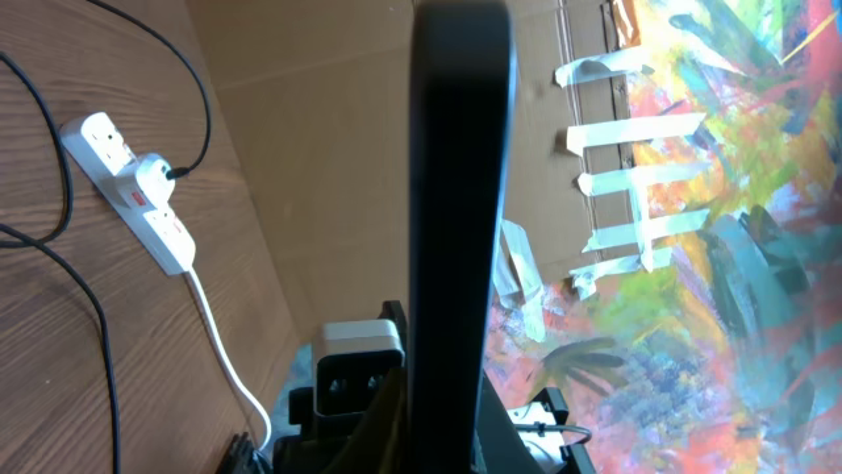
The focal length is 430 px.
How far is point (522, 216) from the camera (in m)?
0.989
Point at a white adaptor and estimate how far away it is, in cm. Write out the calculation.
Pixel: (133, 183)
Endpoints: (85, 117), (194, 252)
Apparent size = √((194 − 85)² + (252 − 117)²) = 174 px
Physical size ≈ 19.7 cm
Distance from the camera = focal length × physical size ÷ apparent size = 430 × 19.7 ÷ 174 = 48.7 cm
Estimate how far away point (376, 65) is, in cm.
88.1
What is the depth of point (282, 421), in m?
0.767
